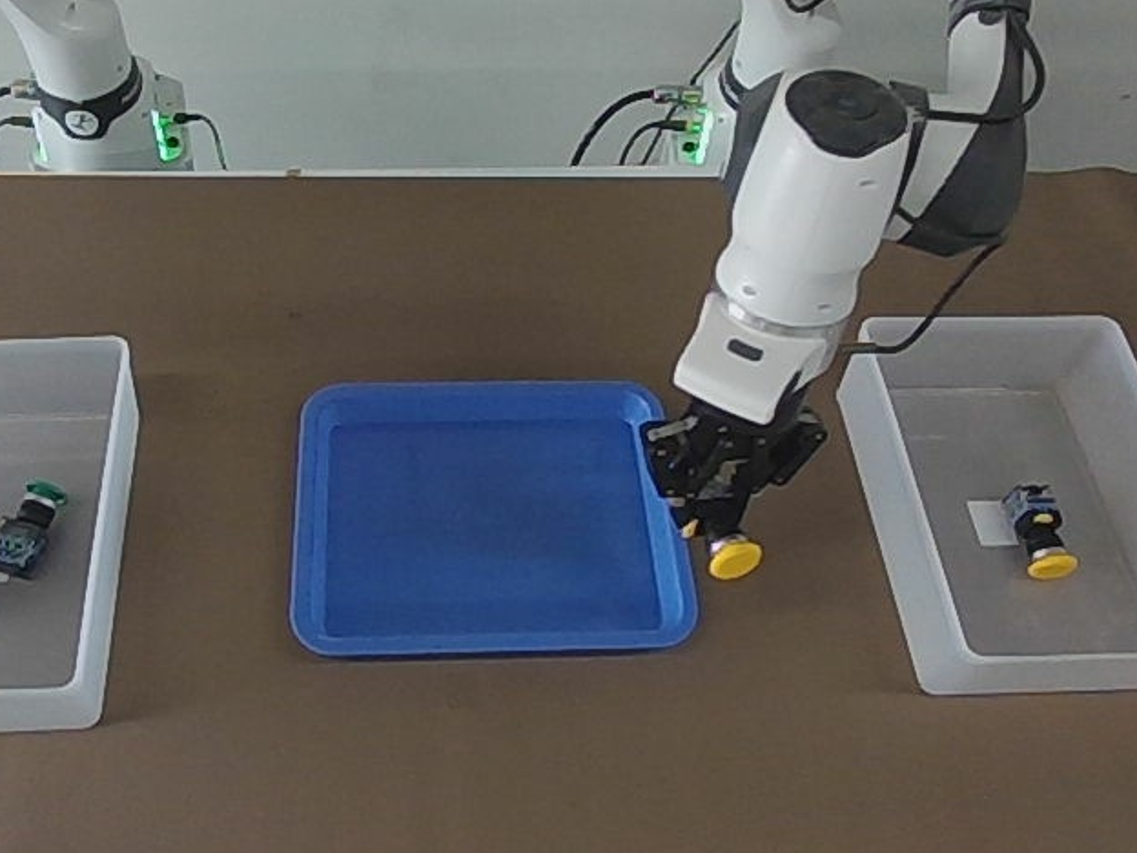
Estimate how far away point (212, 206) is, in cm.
121.2
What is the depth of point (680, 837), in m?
0.838
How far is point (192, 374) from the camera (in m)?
1.079
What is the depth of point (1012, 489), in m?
1.006
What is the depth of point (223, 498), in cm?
100.0
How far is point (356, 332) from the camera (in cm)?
111.0
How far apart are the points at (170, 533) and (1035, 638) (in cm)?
74.1
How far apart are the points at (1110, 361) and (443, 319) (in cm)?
61.9
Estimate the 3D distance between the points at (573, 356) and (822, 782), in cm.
44.5
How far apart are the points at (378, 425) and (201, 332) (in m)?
0.209
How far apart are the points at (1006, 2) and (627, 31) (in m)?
1.208
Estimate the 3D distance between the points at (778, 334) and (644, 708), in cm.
35.9
